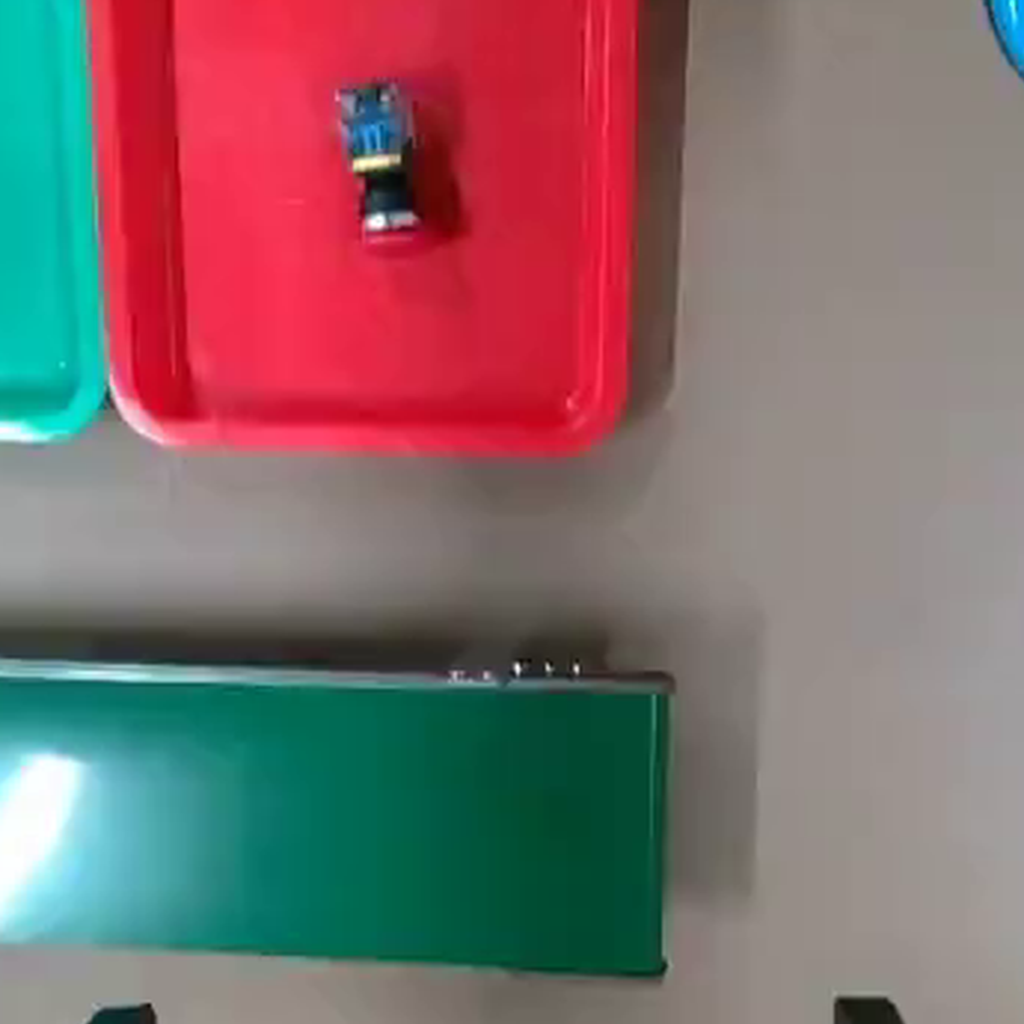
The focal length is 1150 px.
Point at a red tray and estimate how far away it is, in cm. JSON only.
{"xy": [265, 330], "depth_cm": 59.7}
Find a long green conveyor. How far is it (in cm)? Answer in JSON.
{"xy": [108, 805], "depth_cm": 58.9}
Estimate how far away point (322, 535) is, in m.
0.62
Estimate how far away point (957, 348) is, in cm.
57.5
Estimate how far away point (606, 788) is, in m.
0.57
